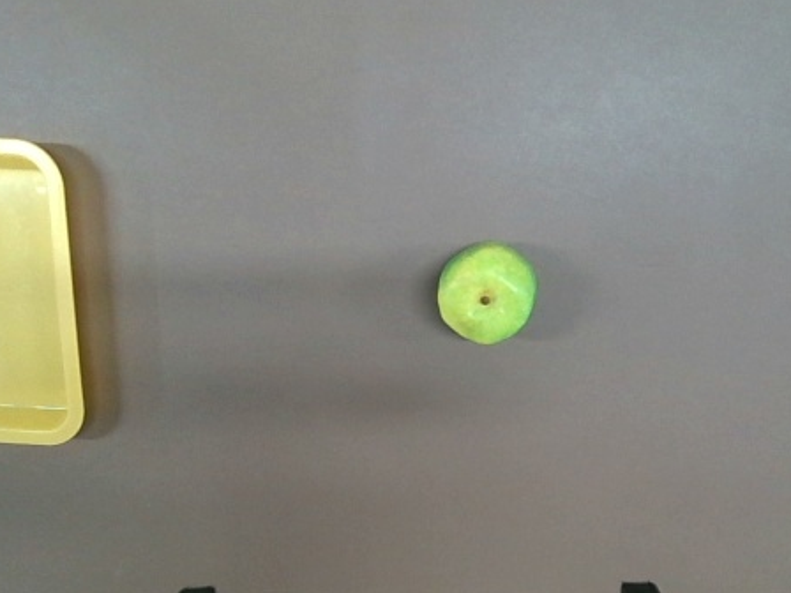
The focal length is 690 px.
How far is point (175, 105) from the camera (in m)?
0.56
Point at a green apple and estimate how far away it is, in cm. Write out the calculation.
Position in the image: (486, 288)
Endpoints: (487, 242), (487, 343)
Size in pixels = 343 − 242 = 101 px
Actual size ≈ 7.7 cm
Depth = focal length × actual size / size in pixels = 690 × 7.7 / 101 = 52.6 cm
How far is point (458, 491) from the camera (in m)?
0.63
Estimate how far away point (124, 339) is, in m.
0.61
